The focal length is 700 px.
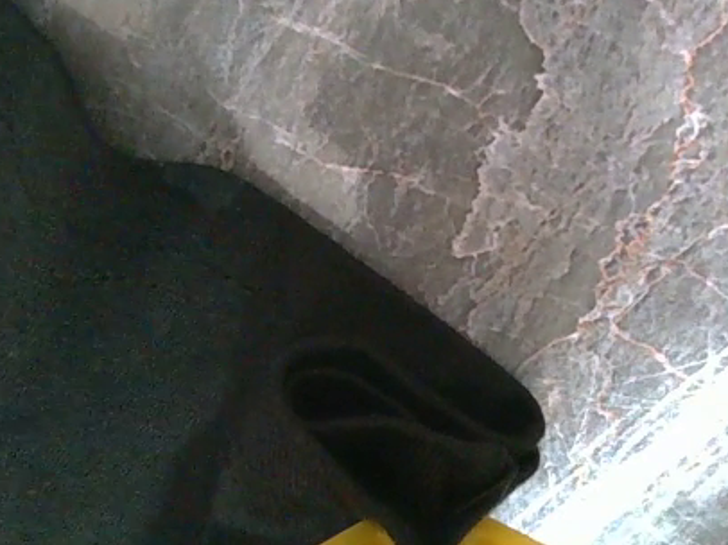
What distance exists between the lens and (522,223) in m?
0.097

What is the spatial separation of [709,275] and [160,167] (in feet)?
0.262

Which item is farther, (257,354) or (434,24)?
(257,354)

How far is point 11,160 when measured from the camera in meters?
0.110

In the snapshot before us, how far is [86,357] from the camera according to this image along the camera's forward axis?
0.119 m

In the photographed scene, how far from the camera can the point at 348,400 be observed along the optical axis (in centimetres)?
11.0

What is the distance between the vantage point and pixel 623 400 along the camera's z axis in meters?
0.103

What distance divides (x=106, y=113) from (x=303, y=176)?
1.17 inches

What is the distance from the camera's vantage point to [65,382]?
121 millimetres

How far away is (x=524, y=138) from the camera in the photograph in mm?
93

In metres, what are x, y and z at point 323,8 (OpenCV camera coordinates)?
(-0.005, -0.035, 0.093)

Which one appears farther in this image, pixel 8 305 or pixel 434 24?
pixel 8 305

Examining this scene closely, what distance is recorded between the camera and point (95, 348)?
0.387ft

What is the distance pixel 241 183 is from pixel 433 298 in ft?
0.106

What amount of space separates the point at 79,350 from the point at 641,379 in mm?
89

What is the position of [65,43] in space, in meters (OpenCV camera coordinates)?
(-0.041, -0.032, 0.102)

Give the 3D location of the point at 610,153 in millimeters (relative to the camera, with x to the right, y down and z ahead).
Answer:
(33, -16, 91)

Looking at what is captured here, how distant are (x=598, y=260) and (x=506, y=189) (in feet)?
0.055

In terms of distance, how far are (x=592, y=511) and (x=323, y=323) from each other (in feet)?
0.177

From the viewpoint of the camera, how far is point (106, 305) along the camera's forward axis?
11.5cm
